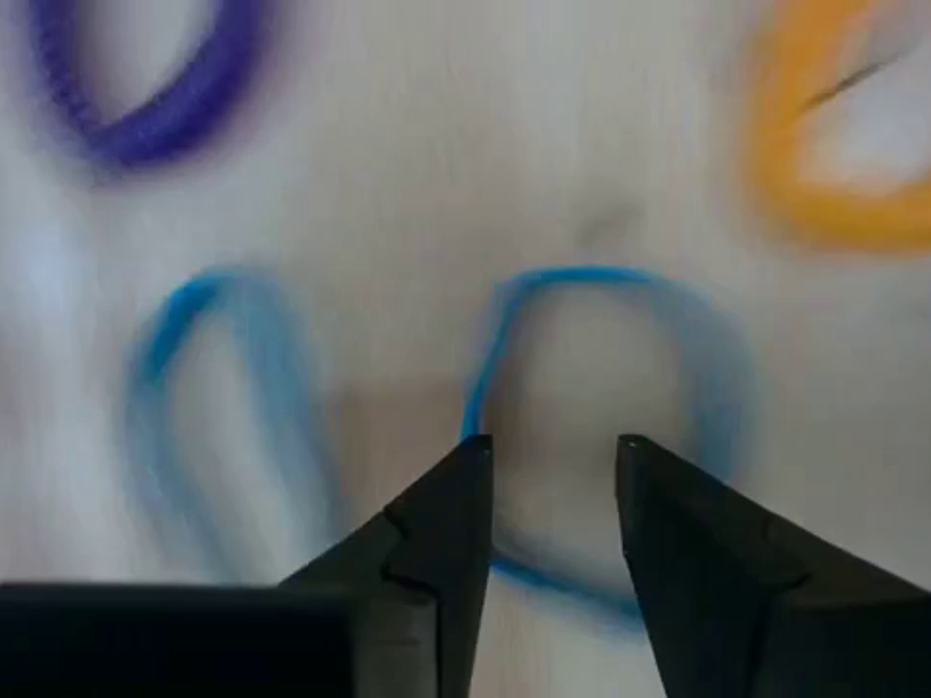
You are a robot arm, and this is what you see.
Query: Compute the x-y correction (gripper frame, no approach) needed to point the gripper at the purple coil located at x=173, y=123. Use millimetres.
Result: 65 mm left, then 55 mm up
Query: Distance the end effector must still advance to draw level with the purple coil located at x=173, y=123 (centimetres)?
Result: 1.6 cm
